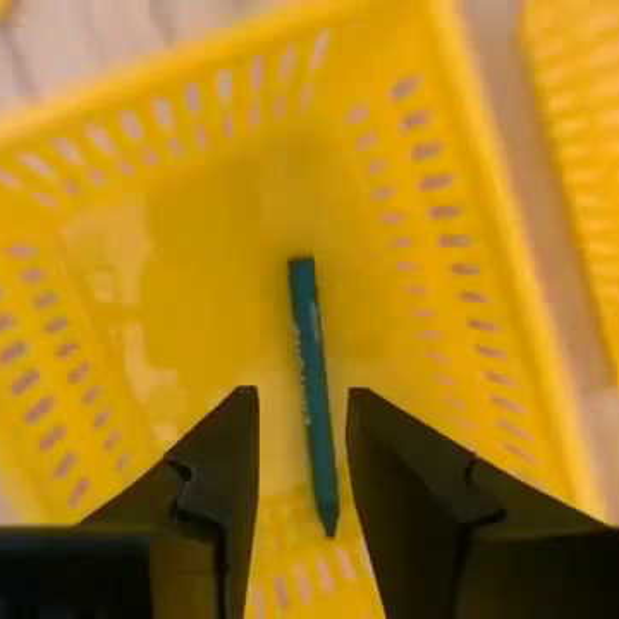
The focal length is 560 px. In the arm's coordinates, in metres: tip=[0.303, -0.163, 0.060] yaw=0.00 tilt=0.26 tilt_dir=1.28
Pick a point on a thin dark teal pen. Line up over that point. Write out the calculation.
Thin dark teal pen: at (310, 387)
Where the gripper would land: (278, 356)
Error right in the picture ≈ 0.009 m
Error up in the picture ≈ -0.008 m
Picture right, in the arm's axes = (cos(yaw), sin(yaw)) = (cos(0.00), sin(0.00)) = (1.000, 0.000)
Picture up, in the arm's axes = (-sin(yaw), cos(yaw)) = (0.000, 1.000)
Move = error right × picture right + error up × picture up = 0.009 × (1.000, 0.000) + (-0.008) × (0.000, 1.000) = (0.009, -0.008) m
Target = tip + move = (0.303, -0.163) + (0.009, -0.008) = (0.312, -0.171) m
Distance to move = √(0.009² + (-0.008)²) = 0.012 m
Lined up before moving (within 0.02 m)? 0.012 < 0.02, so yes
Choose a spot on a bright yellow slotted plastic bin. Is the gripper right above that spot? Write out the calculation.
Bright yellow slotted plastic bin: at (55, 346)
Where the gripper would land: (278, 356)
Error right in the picture ≈ -0.058 m
Error up in the picture ≈ 0.007 m
Picture right, in the arm's axes = (cos(yaw), sin(yaw)) = (cos(0.00), sin(0.00)) = (1.000, 0.000)
Picture up, in the arm's axes = (-sin(yaw), cos(yaw)) = (0.000, 1.000)
Move = error right × picture right + error up × picture up = -0.058 × (1.000, 0.000) + 0.007 × (0.000, 1.000) = (-0.058, 0.007) m
Target = tip + move = (0.303, -0.163) + (-0.058, 0.007) = (0.245, -0.156) m
Distance to move = √((-0.058)² + 0.007²) = 0.058 m
Lined up (within 0.02 m)? 0.058 ≥ 0.02, so no
